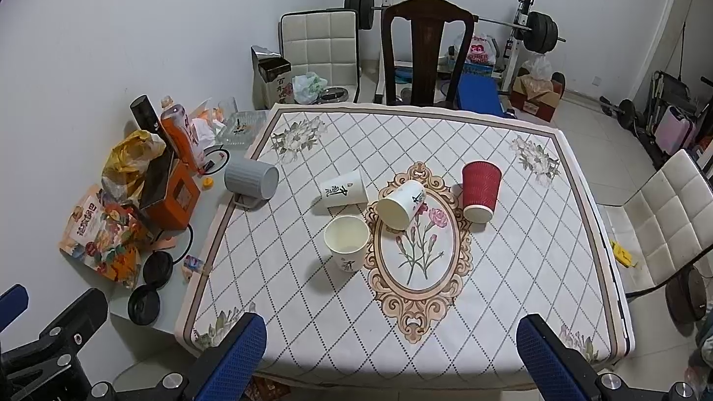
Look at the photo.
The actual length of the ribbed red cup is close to 132 mm.
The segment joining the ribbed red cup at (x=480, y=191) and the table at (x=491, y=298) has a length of 207 mm.
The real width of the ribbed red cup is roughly 74 mm.
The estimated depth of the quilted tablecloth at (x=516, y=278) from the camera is 540 mm.
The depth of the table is 517 mm.
